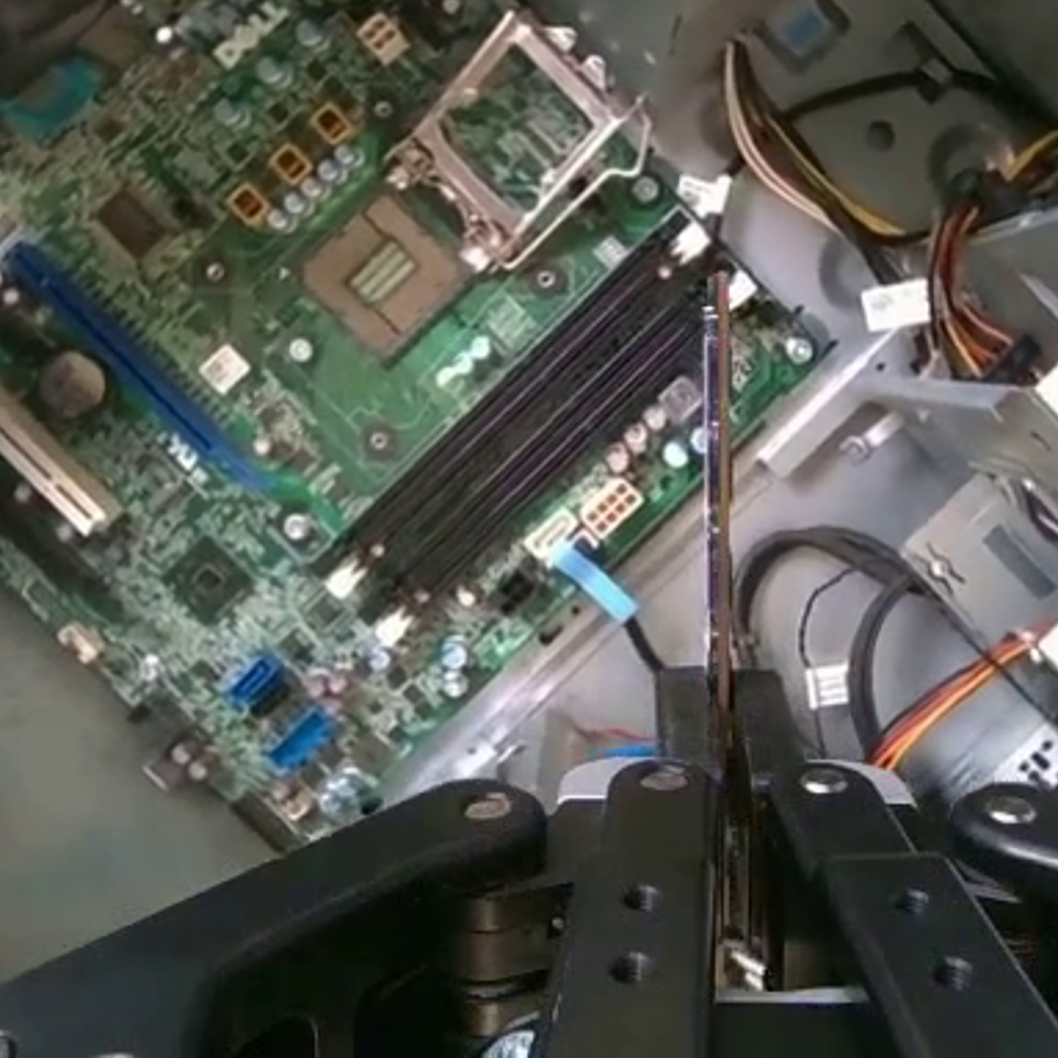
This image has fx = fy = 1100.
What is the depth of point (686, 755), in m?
0.136
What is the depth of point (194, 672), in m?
0.356
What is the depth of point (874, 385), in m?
0.335
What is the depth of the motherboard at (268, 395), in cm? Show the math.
Real size ≈ 25.0 cm
Edge pixels: (33, 611), (605, 86)
Apparent size = sqrt((605 - 33)^2 + (611 - 86)^2) = 776 px
Depth = focal length * real size / apparent size = 1100 * 25.0 / 776 = 35.4 cm
